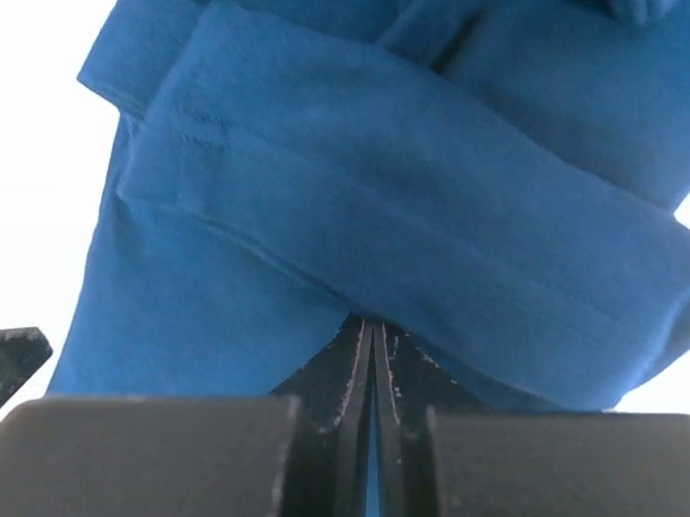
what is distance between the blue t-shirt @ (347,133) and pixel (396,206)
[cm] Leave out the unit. 2
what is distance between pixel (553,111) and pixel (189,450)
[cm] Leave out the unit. 13
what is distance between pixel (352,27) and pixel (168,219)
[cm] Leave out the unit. 8
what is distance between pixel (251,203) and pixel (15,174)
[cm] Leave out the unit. 12
